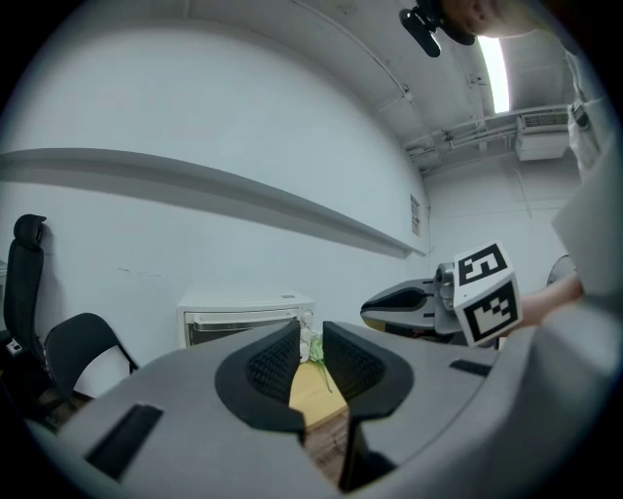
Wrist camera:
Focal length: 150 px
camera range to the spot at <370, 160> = 1.27 meters.
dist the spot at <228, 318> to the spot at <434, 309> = 0.44 meters.
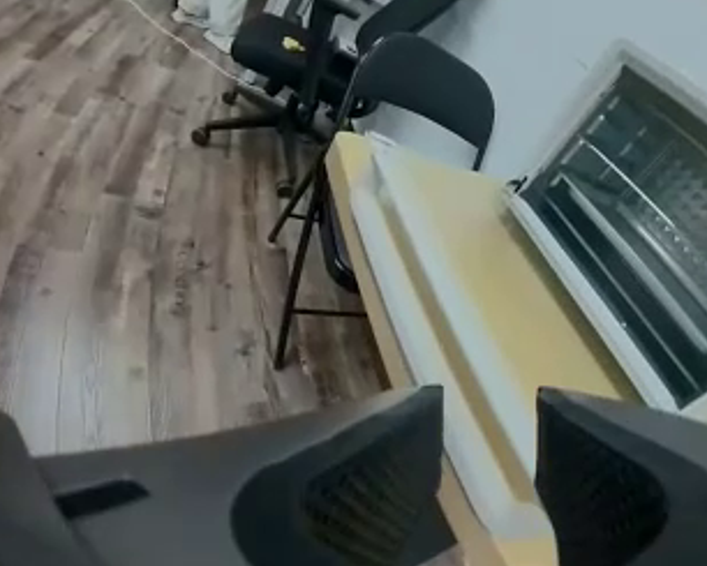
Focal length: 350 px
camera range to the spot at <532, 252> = 0.39 meters.
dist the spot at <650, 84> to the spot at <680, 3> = 0.61 meters.
